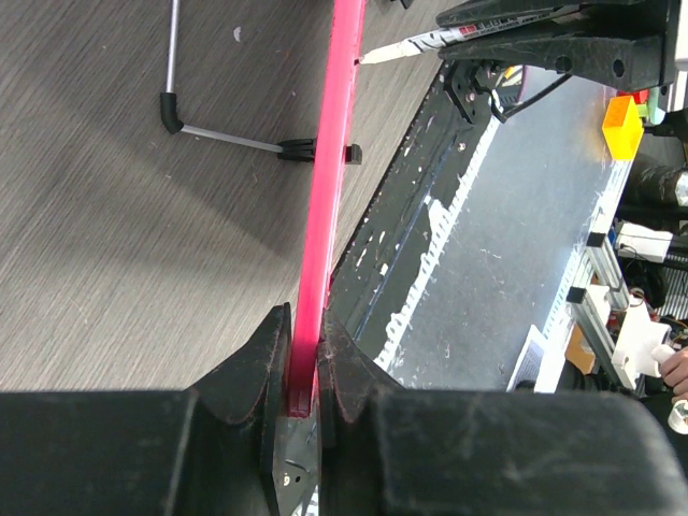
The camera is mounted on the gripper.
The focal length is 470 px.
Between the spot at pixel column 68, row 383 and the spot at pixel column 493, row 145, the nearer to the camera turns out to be the spot at pixel column 68, row 383.
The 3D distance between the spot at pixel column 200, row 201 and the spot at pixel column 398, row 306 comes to 254 mm.
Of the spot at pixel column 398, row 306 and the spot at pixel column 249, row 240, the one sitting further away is the spot at pixel column 398, row 306.
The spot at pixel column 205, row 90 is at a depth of 316 mm.
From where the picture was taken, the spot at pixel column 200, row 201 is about 323 mm away.
